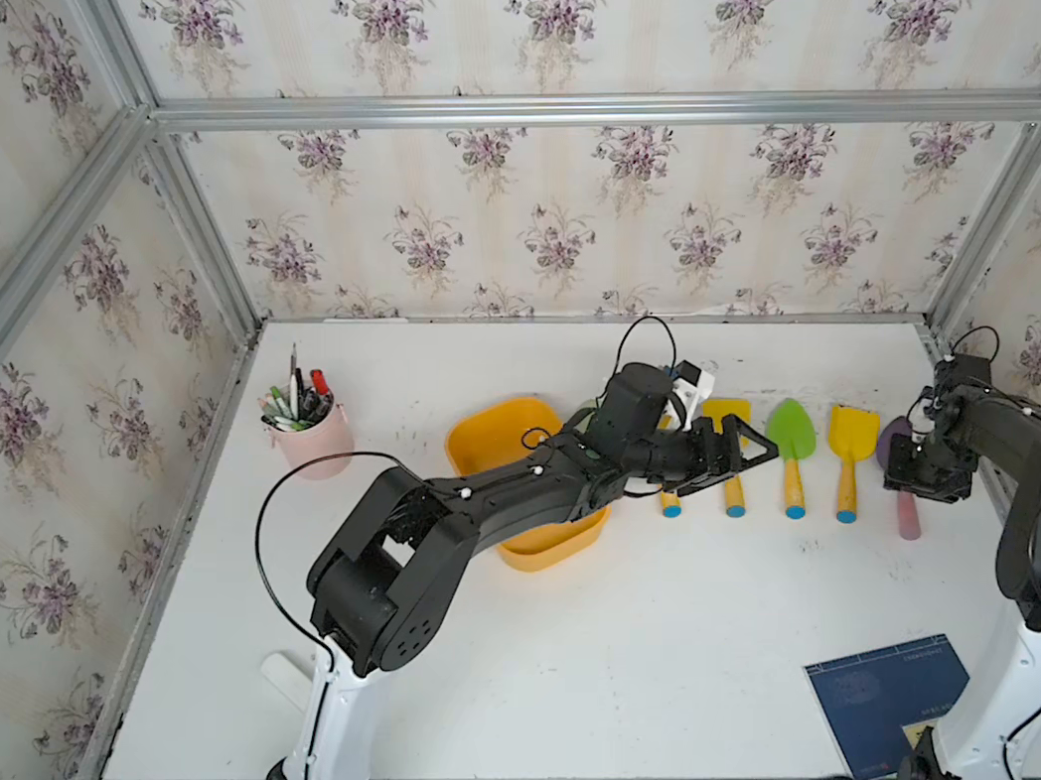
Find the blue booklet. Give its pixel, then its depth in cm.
(864, 700), 83.5 cm
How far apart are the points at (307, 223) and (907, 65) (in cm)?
88.3
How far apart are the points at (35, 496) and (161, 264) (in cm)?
38.3
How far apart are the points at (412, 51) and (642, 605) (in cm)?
77.0
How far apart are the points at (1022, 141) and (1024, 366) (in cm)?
32.4
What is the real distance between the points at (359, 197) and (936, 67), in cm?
82.0
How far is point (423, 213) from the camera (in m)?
1.116
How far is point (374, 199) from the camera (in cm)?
110.0
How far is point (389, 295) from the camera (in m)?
1.230
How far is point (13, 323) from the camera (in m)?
0.699
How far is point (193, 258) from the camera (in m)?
1.115
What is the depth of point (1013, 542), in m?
0.568
